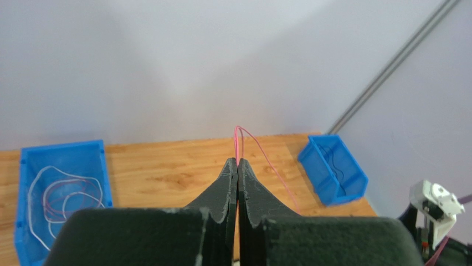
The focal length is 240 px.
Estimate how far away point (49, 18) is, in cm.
41.4
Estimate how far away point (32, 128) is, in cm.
57.0
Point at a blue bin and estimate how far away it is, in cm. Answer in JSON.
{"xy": [327, 168], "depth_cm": 78.9}
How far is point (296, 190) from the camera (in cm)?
82.5
